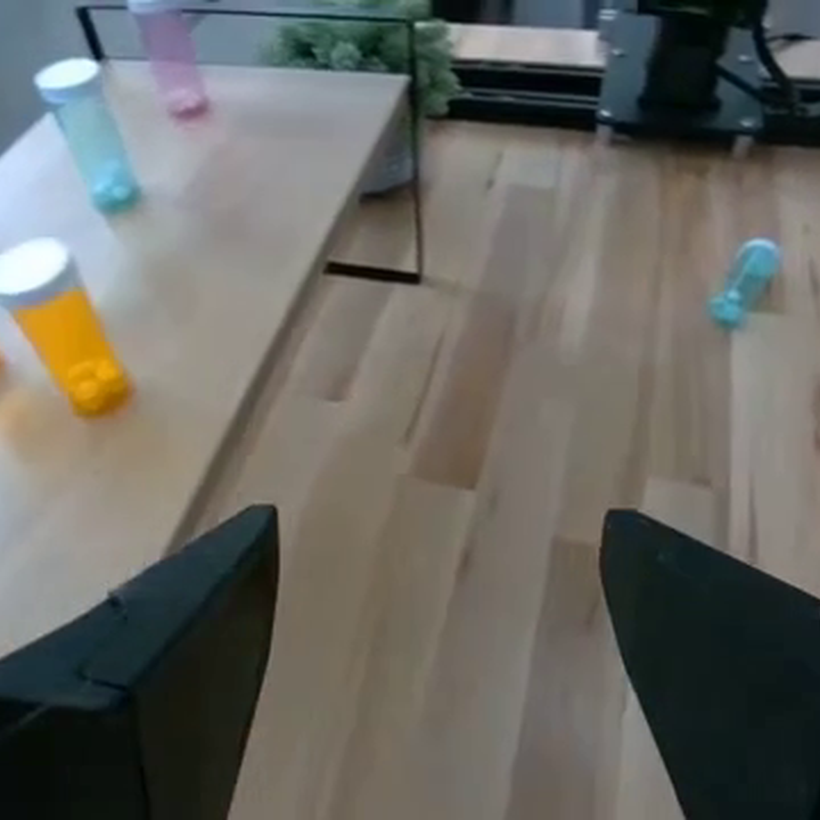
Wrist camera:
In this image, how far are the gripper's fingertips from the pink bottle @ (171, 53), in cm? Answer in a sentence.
The pink bottle @ (171, 53) lies roughly 36cm from the fingertips.
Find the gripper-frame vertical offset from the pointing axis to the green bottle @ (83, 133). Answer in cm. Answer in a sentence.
The up/down move of the end effector in its own frame that lines it up with the green bottle @ (83, 133) is 6cm up.
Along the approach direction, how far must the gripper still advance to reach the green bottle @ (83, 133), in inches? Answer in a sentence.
The fingertips would draw even with the green bottle @ (83, 133) after a forward move of 10in.
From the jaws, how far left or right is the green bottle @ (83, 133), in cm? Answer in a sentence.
The sideways correction needed to align the end effector with the green bottle @ (83, 133) is 14cm left.
